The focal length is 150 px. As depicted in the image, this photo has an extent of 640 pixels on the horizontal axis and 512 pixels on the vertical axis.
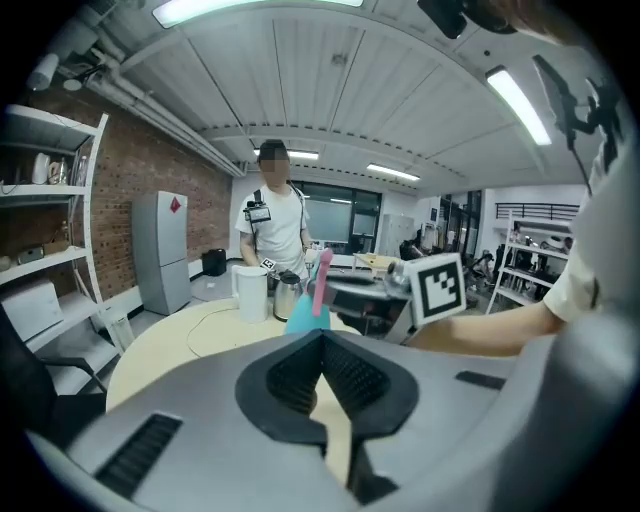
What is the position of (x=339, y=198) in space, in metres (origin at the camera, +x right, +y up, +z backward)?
(0.687, 1.939, -4.844)

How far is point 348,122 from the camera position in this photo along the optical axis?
1.964m

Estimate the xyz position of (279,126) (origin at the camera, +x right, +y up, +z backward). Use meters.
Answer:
(-0.706, 2.332, -2.172)

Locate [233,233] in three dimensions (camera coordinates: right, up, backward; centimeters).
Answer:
(-268.8, 72.0, -436.7)

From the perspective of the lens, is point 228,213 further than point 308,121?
Yes

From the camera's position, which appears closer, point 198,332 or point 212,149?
point 198,332

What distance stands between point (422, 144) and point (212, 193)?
463.3cm

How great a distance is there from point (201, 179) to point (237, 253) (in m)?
2.488

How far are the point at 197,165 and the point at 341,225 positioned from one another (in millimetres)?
4308

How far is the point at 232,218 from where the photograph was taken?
14.010 feet

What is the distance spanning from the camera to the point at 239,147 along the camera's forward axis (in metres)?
2.906

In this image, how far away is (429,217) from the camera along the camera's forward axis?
499.3 centimetres

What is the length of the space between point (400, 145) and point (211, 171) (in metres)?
4.160

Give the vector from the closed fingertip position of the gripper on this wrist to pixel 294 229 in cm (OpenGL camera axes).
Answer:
(-17.6, 23.8, -91.3)

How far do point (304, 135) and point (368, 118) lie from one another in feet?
3.676

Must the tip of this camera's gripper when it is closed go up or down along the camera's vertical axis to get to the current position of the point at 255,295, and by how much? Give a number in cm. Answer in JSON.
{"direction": "down", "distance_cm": 12.2}

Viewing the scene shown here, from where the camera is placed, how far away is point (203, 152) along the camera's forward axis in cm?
223.0

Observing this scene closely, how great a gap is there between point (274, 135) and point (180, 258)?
8.215 feet

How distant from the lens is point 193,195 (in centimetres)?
242.0

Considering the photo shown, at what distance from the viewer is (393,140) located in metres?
2.224

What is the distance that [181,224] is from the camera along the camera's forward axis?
62.89 inches

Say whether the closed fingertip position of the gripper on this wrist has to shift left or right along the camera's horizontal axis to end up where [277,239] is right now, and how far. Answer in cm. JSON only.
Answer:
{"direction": "left", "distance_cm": 28.0}

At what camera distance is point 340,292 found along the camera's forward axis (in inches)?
6.66

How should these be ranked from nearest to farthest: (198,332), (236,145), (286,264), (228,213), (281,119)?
(198,332) < (286,264) < (281,119) < (236,145) < (228,213)

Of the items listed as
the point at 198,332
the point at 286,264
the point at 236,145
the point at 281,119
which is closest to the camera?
the point at 198,332

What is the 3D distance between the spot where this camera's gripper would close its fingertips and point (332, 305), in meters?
0.060

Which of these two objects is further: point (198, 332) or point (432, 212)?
point (432, 212)
